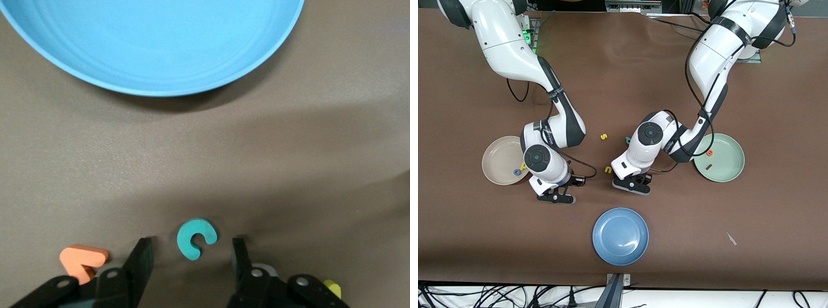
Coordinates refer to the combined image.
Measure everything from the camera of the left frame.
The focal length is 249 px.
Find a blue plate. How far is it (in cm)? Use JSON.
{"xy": [153, 45], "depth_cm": 16.7}
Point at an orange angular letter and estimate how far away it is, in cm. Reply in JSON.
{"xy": [83, 262], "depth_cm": 14.6}
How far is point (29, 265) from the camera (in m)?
0.15
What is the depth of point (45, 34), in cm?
14.7
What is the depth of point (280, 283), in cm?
11.5
